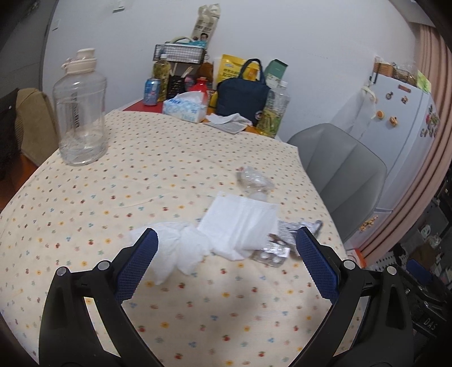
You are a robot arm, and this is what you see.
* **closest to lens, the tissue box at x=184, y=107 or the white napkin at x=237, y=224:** white napkin
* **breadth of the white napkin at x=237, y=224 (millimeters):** 88
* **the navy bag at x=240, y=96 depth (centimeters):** 63.8
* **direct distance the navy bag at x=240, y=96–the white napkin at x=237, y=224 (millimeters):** 578
